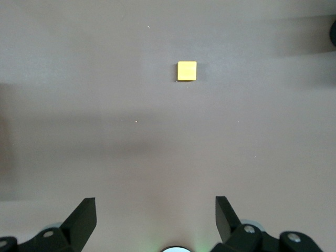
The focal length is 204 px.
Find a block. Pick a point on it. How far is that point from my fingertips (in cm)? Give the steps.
Where the fingertips would meet: pixel (156, 200), depth ≈ 16.4 cm
Block: pixel (187, 71), depth ≈ 55.6 cm
Forward = object depth − fingertip depth = 55.6 − 16.4 = 39.2 cm
Right of the fingertips ≈ 6.0 cm
Down from the fingertips ≈ -21.2 cm
Total distance = √(forward² + right² + down²) = √(39.2² + 6.0² + (-21.2)²) = 45.0 cm
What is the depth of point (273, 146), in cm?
63.7
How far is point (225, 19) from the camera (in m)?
0.566
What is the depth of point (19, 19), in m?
0.576
